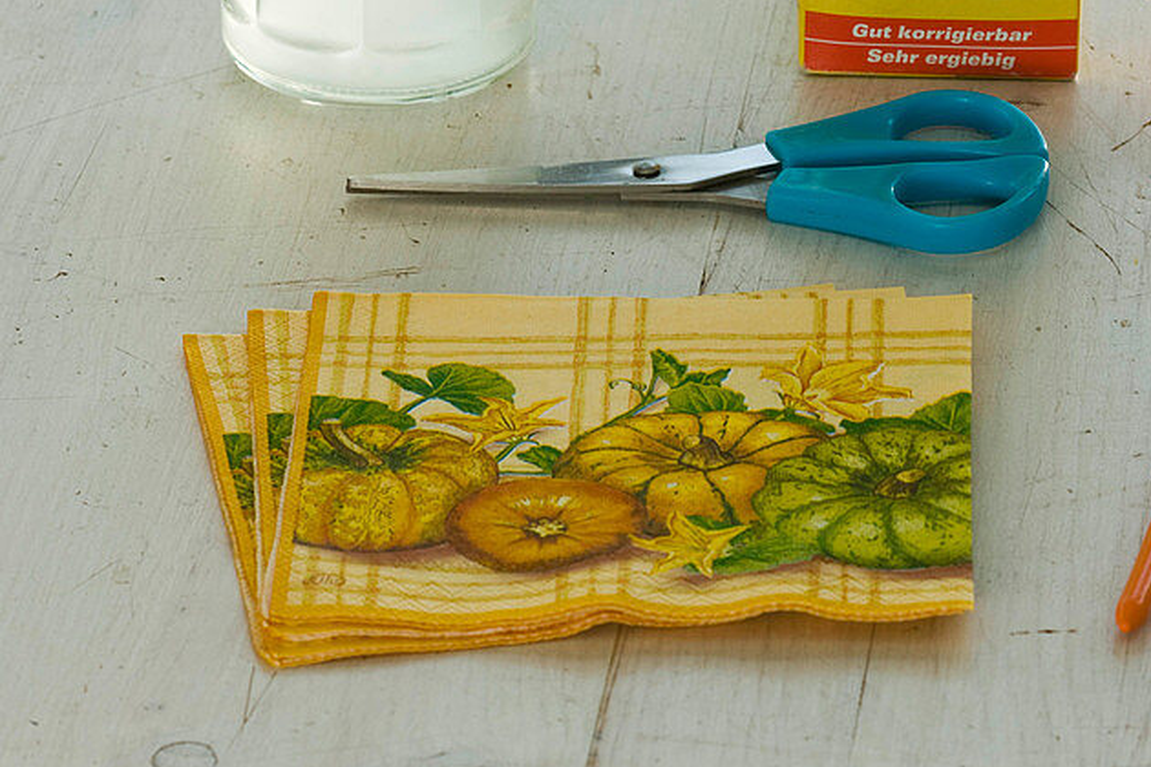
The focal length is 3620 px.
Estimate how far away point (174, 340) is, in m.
0.82
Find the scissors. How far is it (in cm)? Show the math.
Position in the image: (819, 176)
Edge pixels: (348, 189), (1042, 170)
Size in the image = sqrt((1042 - 348)**2 + (189 - 170)**2) = 694 px
Real size ~ 16.6 cm
Depth = focal length * real size / size in the image = 3620 * 16.6 / 694 = 86.6 cm
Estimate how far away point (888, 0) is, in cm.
91.2
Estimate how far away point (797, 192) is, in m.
0.86
